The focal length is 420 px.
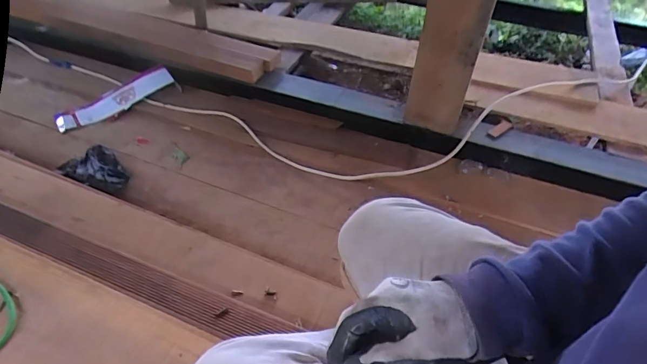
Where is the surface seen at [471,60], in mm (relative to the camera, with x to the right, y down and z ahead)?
(345, -283, 991)

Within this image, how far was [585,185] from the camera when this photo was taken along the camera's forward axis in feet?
3.56

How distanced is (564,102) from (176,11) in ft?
4.55

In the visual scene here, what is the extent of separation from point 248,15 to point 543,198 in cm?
131.6

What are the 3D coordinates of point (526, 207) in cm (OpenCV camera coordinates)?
(51.2, 6.5, 107.1)

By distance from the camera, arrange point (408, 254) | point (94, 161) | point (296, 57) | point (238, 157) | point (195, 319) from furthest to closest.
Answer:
point (296, 57) → point (238, 157) → point (94, 161) → point (195, 319) → point (408, 254)

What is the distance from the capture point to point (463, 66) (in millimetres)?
1009

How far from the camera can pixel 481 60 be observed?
4.149 ft

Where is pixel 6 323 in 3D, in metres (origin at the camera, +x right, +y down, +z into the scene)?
(-0.420, 0.187, 0.562)

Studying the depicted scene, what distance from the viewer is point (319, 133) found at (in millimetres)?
1189

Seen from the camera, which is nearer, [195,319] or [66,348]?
[66,348]

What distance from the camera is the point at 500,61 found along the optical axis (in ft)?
4.33

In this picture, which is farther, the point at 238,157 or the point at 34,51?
the point at 34,51

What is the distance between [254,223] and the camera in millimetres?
1031

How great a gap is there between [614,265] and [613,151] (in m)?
0.92

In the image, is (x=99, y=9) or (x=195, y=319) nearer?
(x=195, y=319)

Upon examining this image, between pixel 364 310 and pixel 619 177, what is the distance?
1.01 meters

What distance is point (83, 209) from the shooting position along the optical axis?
0.90m

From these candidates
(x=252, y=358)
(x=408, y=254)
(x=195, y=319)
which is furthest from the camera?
(x=195, y=319)

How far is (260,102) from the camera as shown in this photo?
4.399 feet

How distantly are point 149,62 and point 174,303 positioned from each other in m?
1.05

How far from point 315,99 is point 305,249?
1.575 ft

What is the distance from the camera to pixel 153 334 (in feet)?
1.84
